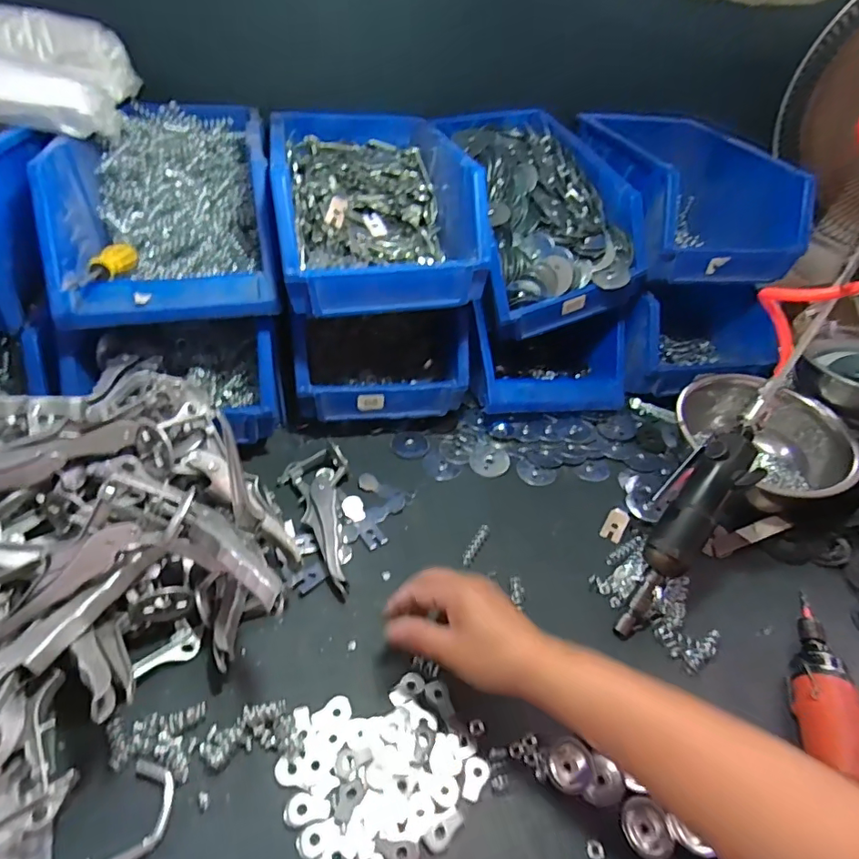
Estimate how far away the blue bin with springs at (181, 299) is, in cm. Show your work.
Edges: (33, 212), (269, 212)
Real size ≈ 25.6 cm
Size in pixels = 269 − 33 = 236 px
Focal length ≈ 510 px
Depth = focal length × real size / size in pixels = 510 × 25.6 / 236 = 55.3 cm
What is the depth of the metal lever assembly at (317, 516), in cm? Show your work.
Edges: (282, 472), (347, 595)
Real size ≈ 14.0 cm
Size in pixels = √((347 − 282)² + (595 − 472)²) = 139 px
Depth = focal length × real size / size in pixels = 510 × 14.0 / 139 = 51.4 cm
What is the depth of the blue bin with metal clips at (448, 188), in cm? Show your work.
Edges: (274, 215), (487, 216)
Real size ≈ 24.8 cm
Size in pixels = √((487 − 274)² + (216 − 215)²) = 213 px
Depth = focal length × real size / size in pixels = 510 × 24.8 / 213 = 59.4 cm
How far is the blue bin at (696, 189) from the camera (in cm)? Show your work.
Edges: (578, 116), (806, 249)
Real size ≈ 36.8 cm
Size in pixels = √((806 − 578)² + (249 − 116)²) = 264 px
Depth = focal length × real size / size in pixels = 510 × 36.8 / 264 = 71.1 cm
